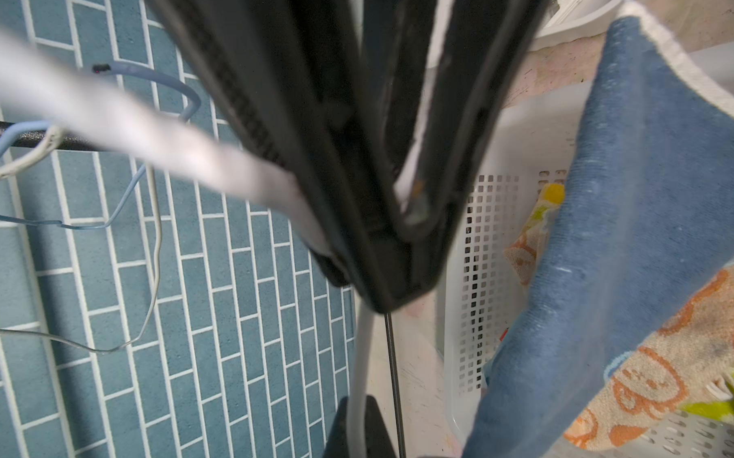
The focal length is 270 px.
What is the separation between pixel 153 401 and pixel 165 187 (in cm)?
31.0

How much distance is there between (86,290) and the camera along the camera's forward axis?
14.19 inches

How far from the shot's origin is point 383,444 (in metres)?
0.066

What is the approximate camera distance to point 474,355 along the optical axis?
33.0 centimetres

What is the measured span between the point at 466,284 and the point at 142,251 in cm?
46.7

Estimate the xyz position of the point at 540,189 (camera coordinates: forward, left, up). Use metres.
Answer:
(0.322, -0.198, 0.041)

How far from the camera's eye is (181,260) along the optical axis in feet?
1.426

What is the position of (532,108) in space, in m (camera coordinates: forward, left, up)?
(0.234, -0.135, 0.091)

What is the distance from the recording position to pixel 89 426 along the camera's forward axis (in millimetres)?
347

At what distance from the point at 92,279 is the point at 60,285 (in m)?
0.032

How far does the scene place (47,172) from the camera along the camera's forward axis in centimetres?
34.6

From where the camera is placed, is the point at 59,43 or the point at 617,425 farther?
the point at 59,43

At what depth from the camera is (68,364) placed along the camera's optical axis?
34.3 centimetres

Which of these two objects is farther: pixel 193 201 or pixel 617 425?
pixel 193 201

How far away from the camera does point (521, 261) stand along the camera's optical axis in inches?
12.23

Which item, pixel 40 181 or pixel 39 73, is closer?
pixel 39 73

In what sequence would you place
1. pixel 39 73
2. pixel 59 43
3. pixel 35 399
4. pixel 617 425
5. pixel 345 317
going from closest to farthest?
1. pixel 39 73
2. pixel 617 425
3. pixel 35 399
4. pixel 59 43
5. pixel 345 317

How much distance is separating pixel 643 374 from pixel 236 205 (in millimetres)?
554

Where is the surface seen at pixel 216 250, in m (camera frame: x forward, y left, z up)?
(0.469, 0.265, -0.036)

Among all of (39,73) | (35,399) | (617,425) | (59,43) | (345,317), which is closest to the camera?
(39,73)

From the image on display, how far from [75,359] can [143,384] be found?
0.091m

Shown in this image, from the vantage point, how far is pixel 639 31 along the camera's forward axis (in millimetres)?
111

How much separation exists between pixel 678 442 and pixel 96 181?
721 mm
